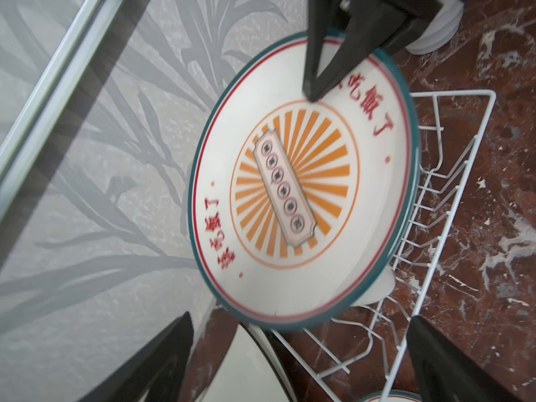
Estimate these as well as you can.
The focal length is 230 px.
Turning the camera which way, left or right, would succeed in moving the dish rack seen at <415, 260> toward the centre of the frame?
Right
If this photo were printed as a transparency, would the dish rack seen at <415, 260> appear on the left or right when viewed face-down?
Left
